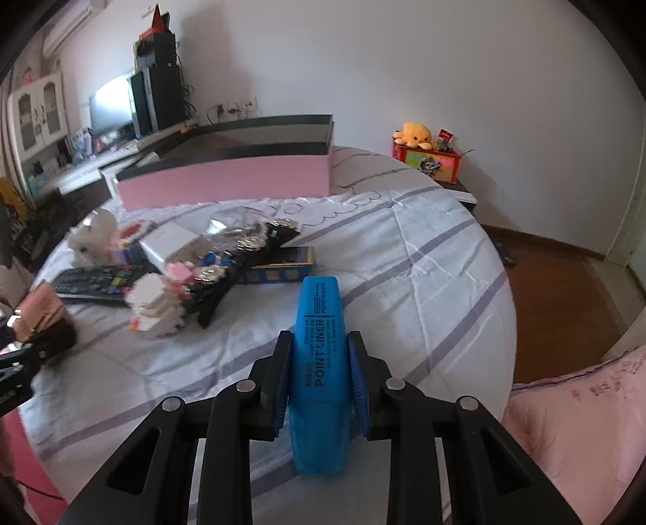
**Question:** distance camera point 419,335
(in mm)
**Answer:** 121 mm

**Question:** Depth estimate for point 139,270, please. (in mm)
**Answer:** 155 mm

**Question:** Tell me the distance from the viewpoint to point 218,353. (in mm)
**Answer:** 117 mm

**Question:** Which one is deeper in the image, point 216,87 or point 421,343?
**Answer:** Point 216,87

